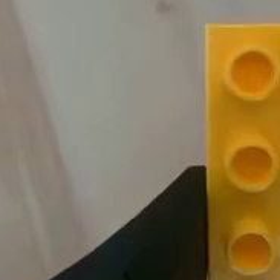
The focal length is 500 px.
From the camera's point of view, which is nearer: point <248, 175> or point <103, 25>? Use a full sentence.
Of point <248, 175> and point <103, 25>, the one in front from the camera's view is point <248, 175>.
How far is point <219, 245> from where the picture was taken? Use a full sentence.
By my estimate, point <219, 245> is 3.6 inches from the camera.
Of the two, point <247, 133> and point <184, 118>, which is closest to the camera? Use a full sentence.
In the comparison between point <247, 133> and point <184, 118>, the closer to the camera is point <247, 133>.
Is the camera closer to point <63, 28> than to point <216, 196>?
no
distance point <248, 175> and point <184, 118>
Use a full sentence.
A string stretched from point <248, 175> to point <184, 118> would measure 2.1 inches.
